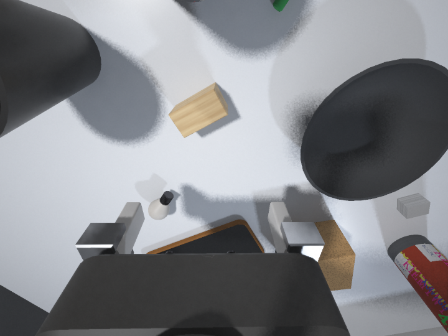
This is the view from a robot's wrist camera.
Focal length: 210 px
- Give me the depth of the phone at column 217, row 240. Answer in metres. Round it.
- I'd say 0.28 m.
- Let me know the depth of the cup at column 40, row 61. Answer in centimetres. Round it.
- Approximately 11 cm.
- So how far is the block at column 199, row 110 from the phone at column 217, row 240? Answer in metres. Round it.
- ~0.18 m
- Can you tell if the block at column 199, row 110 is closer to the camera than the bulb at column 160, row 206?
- Yes
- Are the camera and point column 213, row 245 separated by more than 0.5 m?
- No
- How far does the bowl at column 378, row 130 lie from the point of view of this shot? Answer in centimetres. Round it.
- Around 20 cm.
